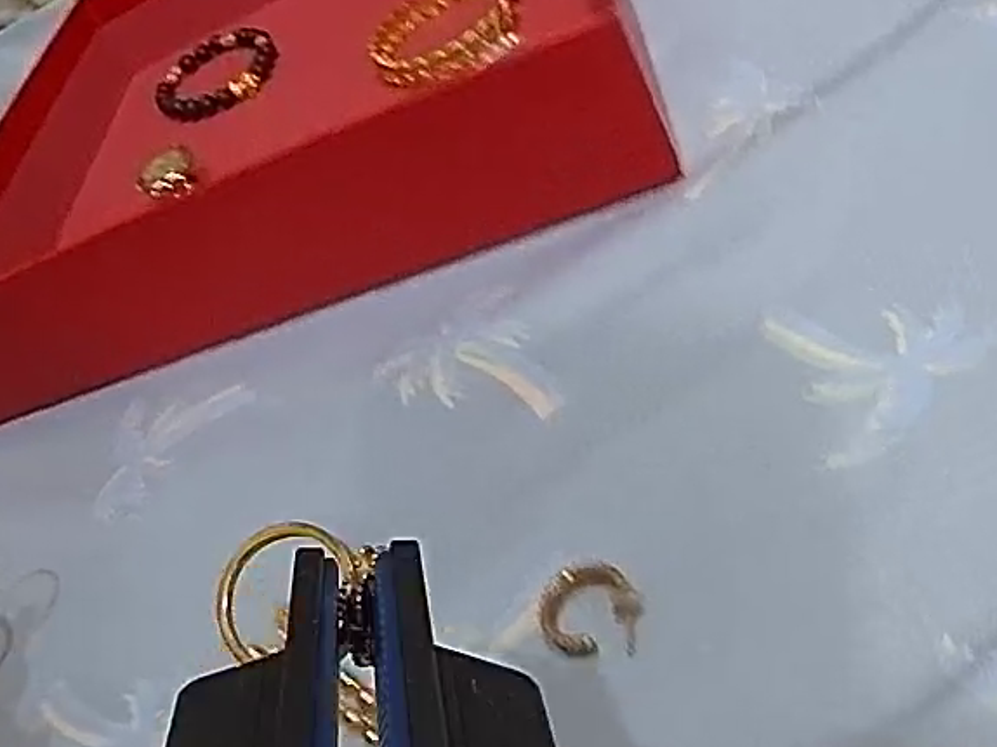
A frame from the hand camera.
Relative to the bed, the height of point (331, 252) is 1.6cm.
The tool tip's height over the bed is 6.1cm.
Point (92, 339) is 1.7cm above the bed.
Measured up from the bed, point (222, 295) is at 1.5cm.
